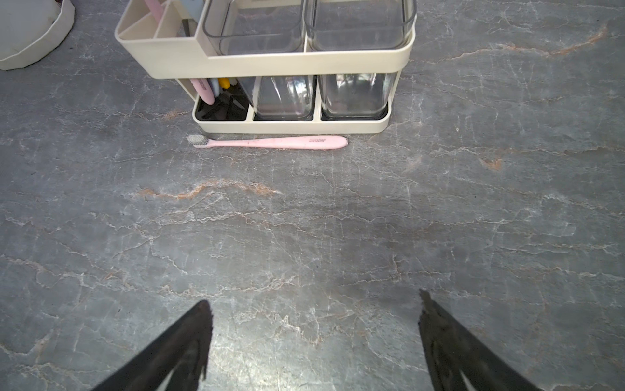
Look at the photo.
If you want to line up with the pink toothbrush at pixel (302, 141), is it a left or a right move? left
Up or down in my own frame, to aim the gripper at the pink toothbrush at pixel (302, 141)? up
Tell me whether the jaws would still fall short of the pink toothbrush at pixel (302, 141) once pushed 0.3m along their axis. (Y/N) N
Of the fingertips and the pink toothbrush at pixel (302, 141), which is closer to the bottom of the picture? the fingertips
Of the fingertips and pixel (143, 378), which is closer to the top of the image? the fingertips
